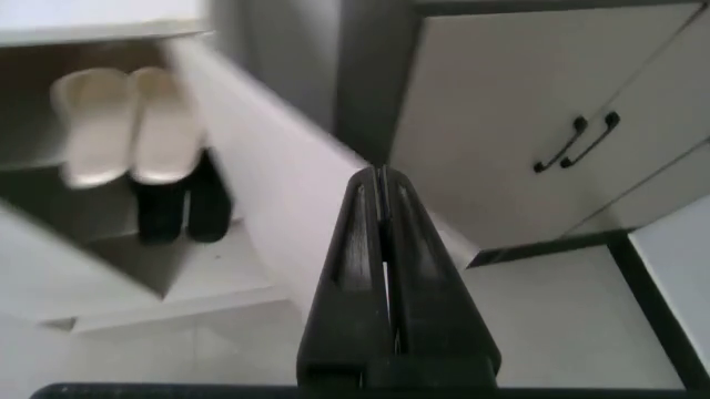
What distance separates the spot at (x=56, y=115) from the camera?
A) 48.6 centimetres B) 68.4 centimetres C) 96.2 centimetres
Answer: A) 48.6 centimetres
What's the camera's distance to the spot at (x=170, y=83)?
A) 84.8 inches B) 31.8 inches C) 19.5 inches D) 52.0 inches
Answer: C) 19.5 inches
